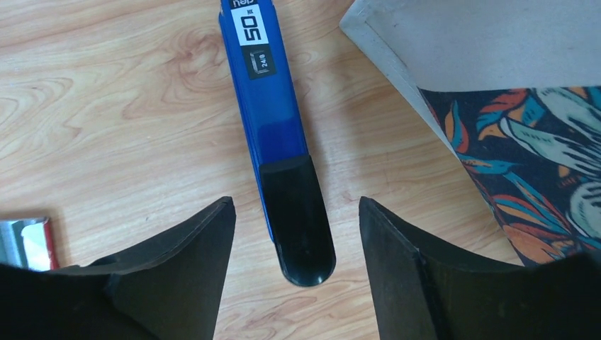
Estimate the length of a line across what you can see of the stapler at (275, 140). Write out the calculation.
Actual size ≈ 2.8 cm
Opposite edges: (248, 147), (304, 134)
Size in pixels = √((304 - 248)² + (147 - 134)²) = 57 px
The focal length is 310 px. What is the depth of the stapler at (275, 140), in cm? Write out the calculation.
Distance from the camera = focal length × actual size / size in pixels = 310 × 2.8 / 57 = 15.2 cm
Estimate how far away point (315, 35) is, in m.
0.180
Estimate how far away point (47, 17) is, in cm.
16.2
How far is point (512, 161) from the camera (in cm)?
13.5
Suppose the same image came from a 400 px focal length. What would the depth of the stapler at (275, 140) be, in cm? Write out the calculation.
Distance from the camera = focal length × actual size / size in pixels = 400 × 2.8 / 57 = 19.6 cm
